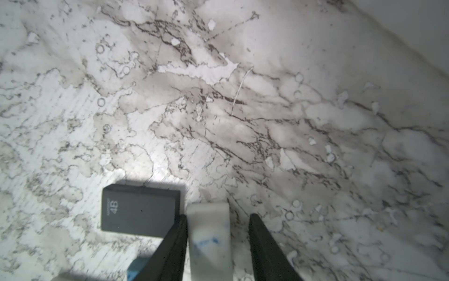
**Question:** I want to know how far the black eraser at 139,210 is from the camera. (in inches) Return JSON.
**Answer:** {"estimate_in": 3.6}

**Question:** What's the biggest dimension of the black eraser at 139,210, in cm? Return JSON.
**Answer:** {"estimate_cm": 4.5}

